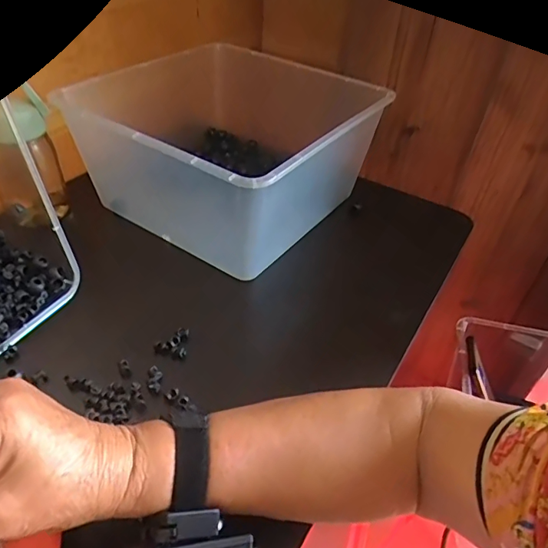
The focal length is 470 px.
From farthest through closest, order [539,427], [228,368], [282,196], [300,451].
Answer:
[228,368] → [282,196] → [300,451] → [539,427]

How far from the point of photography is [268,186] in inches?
16.17

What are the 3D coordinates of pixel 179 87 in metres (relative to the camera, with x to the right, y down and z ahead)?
(-0.133, -0.264, 0.663)

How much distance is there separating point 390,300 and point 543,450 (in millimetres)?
387

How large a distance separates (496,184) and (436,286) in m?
0.236

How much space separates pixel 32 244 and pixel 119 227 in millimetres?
107

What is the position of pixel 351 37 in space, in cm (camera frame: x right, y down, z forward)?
(10.4, -31.5, 62.4)

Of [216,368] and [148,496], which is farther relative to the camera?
[216,368]

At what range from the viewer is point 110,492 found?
0.841ft

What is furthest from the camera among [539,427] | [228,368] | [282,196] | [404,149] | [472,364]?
[404,149]

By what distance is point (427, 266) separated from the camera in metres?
0.592

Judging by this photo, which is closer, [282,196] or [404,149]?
[282,196]

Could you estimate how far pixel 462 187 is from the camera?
2.514 feet

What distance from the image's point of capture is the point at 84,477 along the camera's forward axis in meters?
0.247

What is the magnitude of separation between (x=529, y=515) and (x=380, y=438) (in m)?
0.094

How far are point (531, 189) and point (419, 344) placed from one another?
37.0 centimetres

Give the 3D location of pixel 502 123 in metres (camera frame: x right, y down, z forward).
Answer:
(0.294, -0.193, 0.603)

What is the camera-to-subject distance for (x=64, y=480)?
0.789 ft

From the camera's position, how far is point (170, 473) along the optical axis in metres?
0.274

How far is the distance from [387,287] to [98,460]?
1.469 ft

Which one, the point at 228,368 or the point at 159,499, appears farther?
the point at 228,368

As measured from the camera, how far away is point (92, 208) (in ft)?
1.938

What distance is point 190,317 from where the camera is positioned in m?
0.536
